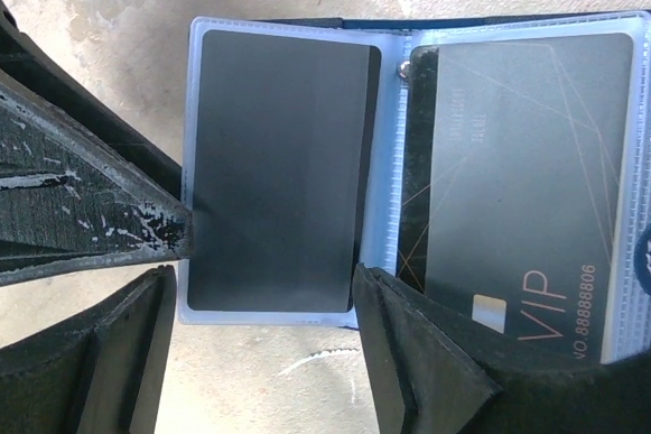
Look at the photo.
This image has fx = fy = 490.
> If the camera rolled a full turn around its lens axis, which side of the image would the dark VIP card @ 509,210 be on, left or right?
right
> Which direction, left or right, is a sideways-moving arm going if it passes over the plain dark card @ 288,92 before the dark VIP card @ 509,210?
right
